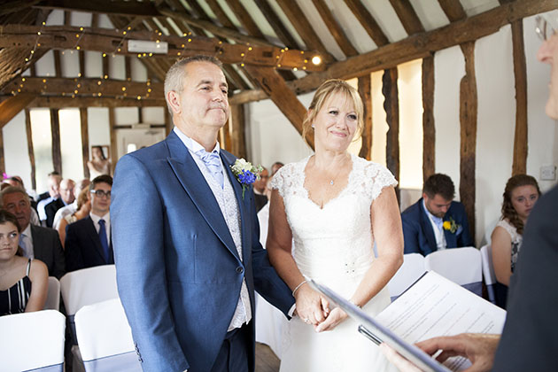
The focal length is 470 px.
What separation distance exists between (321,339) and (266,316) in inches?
74.7

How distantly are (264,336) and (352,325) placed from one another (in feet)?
6.96

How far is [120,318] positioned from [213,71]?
4.67ft

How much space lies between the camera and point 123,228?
4.89 ft

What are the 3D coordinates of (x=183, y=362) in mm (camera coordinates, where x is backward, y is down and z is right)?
(-1495, 559, -301)

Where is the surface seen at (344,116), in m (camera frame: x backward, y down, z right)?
(-2.06, -0.30, 0.28)

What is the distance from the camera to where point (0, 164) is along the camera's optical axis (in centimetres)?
1240

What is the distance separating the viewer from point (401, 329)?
1.23 metres

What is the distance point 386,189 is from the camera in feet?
6.81

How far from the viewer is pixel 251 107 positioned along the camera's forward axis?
1151 centimetres

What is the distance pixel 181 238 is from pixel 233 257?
209mm

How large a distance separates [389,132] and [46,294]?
16.9 feet

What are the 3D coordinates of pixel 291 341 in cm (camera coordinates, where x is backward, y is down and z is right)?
(-216, 71, 6)

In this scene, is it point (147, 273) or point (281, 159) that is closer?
point (147, 273)

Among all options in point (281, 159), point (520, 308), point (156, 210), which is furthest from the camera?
point (281, 159)

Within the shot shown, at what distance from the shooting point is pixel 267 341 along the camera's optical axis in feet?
13.0

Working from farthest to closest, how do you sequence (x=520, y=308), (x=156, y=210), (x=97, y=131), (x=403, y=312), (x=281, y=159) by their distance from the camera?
(x=97, y=131) > (x=281, y=159) > (x=156, y=210) > (x=403, y=312) > (x=520, y=308)

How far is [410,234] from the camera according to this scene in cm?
431

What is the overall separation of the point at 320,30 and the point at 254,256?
620cm

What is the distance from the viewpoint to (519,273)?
667 mm

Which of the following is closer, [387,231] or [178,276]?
[178,276]

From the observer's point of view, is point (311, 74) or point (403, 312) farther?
point (311, 74)

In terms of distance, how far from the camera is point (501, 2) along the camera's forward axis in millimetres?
4738
